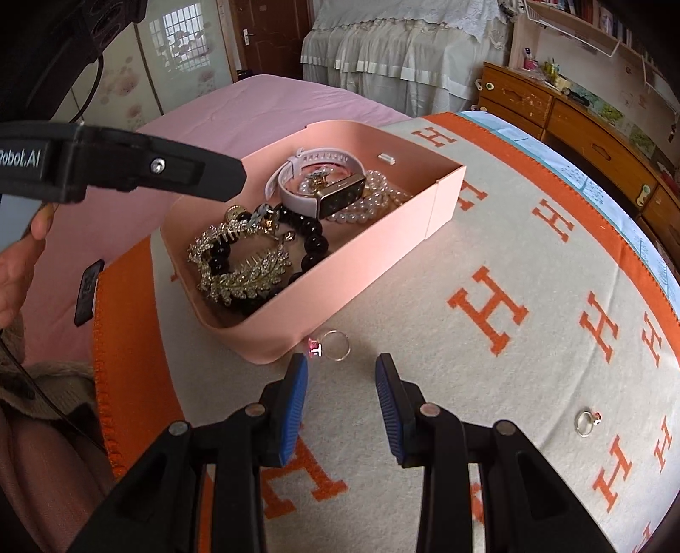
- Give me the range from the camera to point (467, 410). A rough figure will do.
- 11 cm.
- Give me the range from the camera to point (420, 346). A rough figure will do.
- 13 cm.
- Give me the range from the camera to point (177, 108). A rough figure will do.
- 109 cm.
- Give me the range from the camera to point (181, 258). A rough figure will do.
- 14 cm.
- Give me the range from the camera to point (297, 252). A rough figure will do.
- 17 cm.
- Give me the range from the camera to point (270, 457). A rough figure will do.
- 6 cm.
